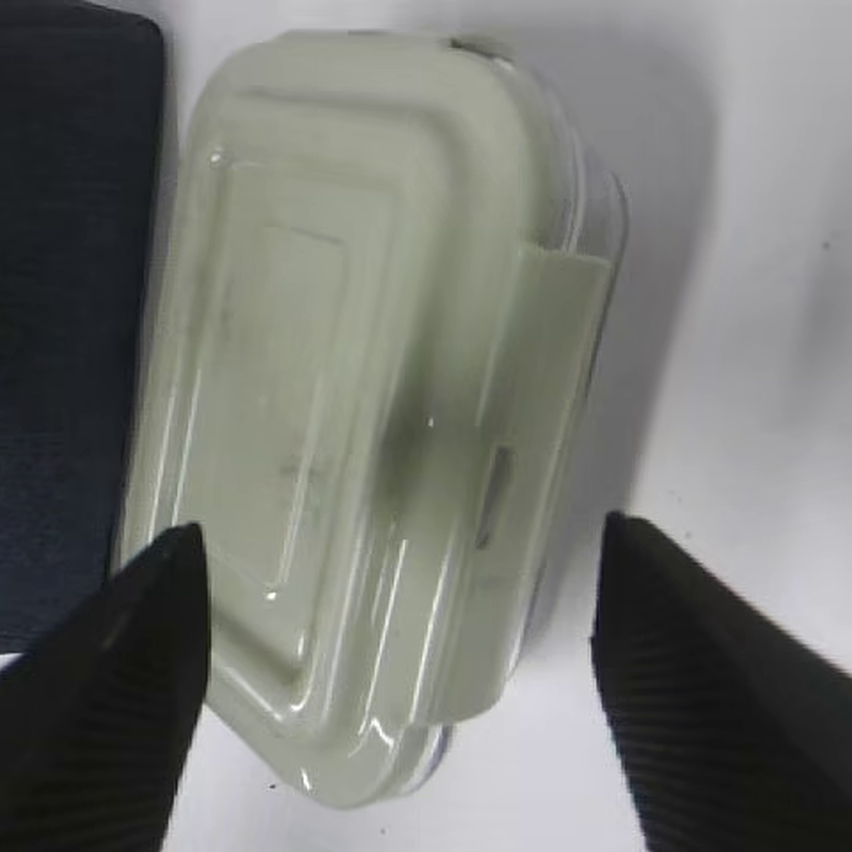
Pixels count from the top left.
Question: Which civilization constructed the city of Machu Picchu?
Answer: The Inca civilization constructed Machu Picchu.

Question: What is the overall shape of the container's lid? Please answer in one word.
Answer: Rectangular

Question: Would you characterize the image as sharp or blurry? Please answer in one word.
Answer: Blurry

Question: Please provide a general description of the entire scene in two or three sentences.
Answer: A pale green lidded container with a clip along its side rests on a white surface. A dark, flat-sided object lies to its left, and two black ridged gripper fingers extend into view from the lower corners.

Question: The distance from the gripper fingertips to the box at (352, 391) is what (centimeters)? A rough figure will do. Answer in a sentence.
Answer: It's 5 centimetres.

